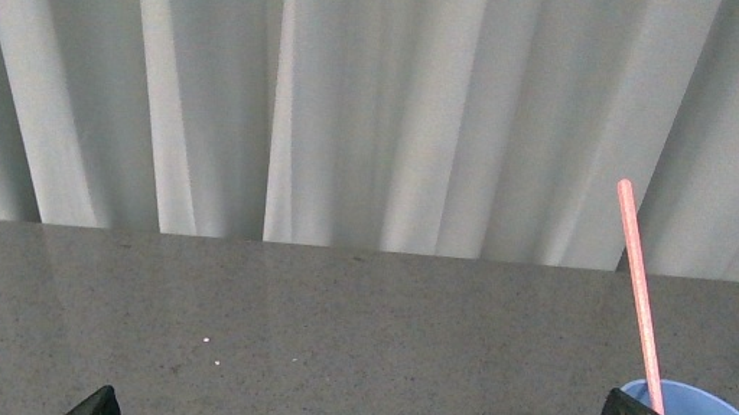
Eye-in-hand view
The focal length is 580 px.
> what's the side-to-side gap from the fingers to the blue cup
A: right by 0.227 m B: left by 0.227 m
A
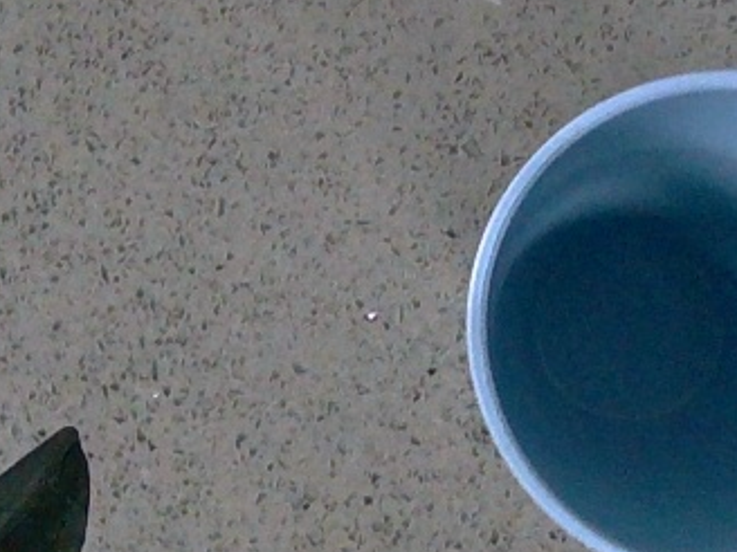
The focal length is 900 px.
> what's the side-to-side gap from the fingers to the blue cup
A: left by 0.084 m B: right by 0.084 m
B
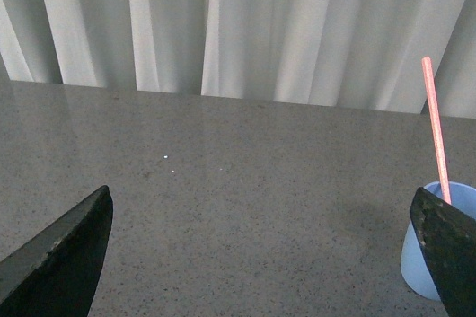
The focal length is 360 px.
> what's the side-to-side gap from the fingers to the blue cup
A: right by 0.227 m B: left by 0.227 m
A
